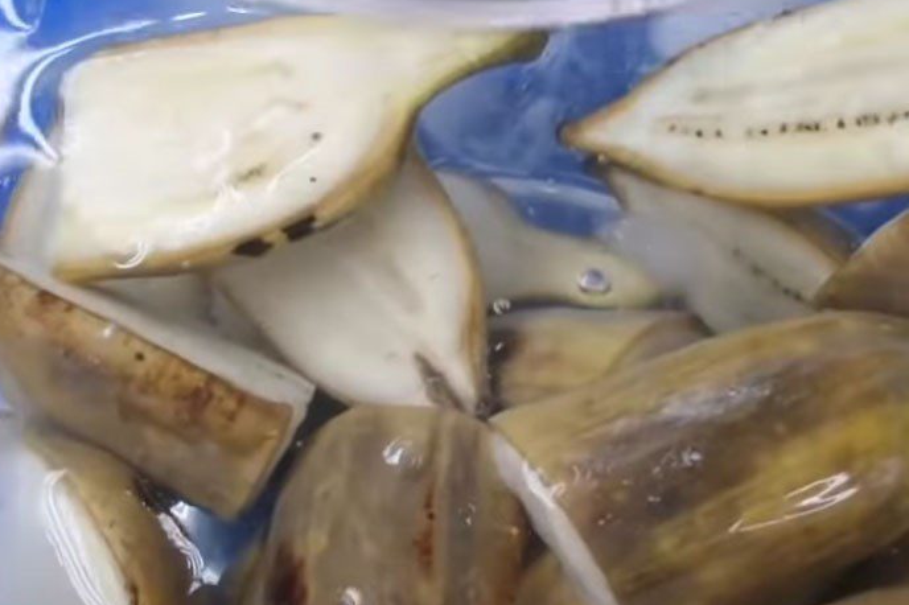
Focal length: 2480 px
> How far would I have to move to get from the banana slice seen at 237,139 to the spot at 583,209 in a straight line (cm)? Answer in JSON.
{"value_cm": 6.9}
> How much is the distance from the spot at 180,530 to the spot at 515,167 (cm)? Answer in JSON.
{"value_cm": 10.7}
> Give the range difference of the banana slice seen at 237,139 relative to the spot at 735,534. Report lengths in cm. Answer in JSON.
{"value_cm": 5.0}
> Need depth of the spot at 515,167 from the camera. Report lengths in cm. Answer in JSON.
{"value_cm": 41.8}
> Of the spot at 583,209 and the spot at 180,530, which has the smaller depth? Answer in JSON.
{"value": "spot at 180,530"}
